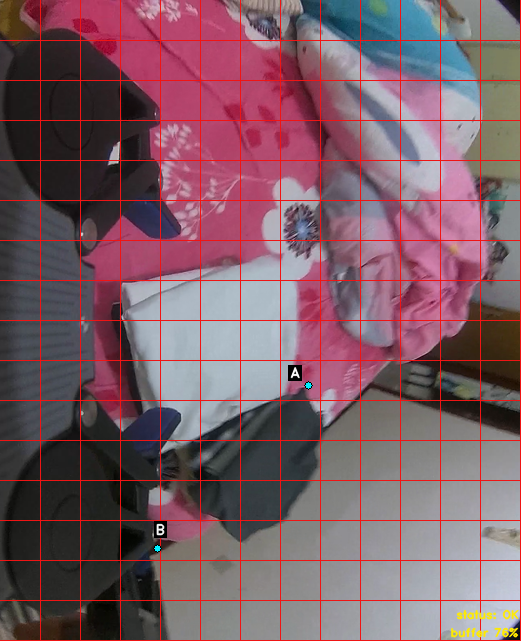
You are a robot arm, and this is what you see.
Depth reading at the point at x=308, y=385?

812 millimeters.

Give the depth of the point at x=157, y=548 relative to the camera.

1130 millimeters.

